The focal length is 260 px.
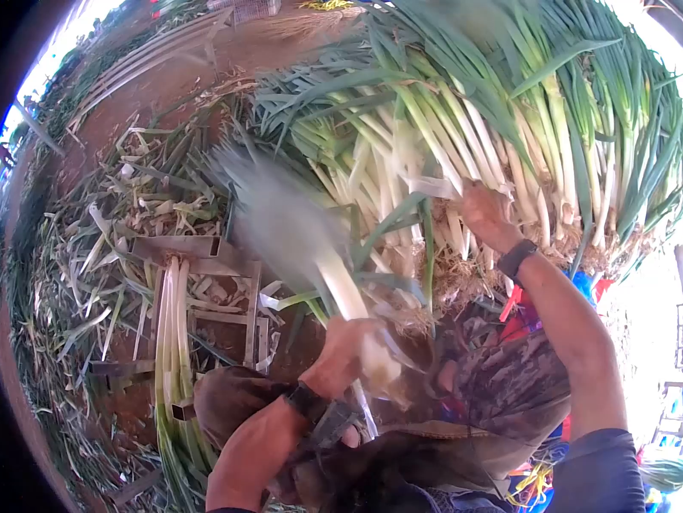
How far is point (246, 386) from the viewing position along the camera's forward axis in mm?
303

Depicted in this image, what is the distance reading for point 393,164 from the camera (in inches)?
21.76

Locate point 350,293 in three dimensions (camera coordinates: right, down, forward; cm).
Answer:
(1.4, 6.2, 43.8)

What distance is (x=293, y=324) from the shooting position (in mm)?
754

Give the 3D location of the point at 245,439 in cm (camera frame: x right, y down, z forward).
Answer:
(-13.1, 22.4, 25.5)

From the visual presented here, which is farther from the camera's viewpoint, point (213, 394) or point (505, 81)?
point (505, 81)

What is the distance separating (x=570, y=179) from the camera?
1.398 ft

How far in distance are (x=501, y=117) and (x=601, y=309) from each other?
985 millimetres

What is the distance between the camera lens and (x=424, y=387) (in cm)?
67.2

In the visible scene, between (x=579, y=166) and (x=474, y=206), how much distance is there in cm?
37.9

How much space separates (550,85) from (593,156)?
0.206m

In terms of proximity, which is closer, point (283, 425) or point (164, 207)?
point (283, 425)

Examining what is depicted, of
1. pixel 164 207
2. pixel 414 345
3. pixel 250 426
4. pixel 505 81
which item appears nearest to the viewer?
pixel 250 426

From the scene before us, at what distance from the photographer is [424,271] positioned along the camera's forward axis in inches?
21.82

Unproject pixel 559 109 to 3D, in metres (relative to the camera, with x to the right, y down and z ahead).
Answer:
(0.486, -0.354, 0.377)

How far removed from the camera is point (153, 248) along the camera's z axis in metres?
0.606

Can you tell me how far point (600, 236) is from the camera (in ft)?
1.418

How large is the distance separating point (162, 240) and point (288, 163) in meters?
0.451

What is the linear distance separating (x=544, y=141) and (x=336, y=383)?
677 mm

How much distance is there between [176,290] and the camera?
582 millimetres

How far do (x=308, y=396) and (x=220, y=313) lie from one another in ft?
1.968

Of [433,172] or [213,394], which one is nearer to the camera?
[213,394]

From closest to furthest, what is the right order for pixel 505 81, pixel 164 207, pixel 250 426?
pixel 250 426
pixel 505 81
pixel 164 207
